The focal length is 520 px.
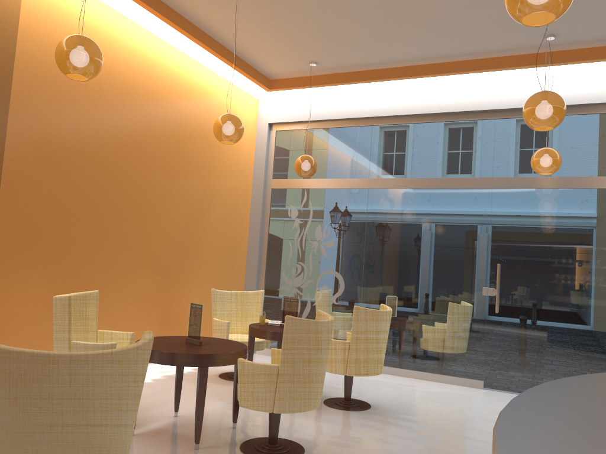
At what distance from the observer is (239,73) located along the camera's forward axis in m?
6.98

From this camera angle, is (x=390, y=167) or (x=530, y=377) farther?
(x=390, y=167)

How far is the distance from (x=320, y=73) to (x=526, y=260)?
3623 millimetres

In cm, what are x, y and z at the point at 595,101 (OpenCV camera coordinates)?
(343, -147, 616)

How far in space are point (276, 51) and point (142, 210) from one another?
257 cm

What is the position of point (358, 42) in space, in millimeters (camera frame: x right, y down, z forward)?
(654, -2155, 6135)

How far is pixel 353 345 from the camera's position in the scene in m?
4.97

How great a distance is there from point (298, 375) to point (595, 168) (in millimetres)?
4649

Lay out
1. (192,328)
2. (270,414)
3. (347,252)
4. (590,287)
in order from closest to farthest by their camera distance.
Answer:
(270,414)
(192,328)
(590,287)
(347,252)

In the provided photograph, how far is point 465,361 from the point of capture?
6.58 metres

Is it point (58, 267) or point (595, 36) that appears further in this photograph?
point (595, 36)

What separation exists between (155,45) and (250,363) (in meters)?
4.11

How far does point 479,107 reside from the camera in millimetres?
6717

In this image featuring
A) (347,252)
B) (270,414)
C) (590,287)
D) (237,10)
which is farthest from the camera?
(347,252)

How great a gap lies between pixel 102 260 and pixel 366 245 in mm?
3482

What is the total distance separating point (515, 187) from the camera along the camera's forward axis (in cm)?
652

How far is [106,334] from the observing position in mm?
4570

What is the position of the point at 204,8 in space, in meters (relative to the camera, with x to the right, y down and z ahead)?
(-1.04, -2.32, 5.56)

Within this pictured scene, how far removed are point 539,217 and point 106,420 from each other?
573 centimetres

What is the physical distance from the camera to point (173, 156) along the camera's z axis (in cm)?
638

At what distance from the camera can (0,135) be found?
4384 millimetres

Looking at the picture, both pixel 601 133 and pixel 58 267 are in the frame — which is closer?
pixel 58 267

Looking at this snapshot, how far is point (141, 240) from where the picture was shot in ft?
19.4
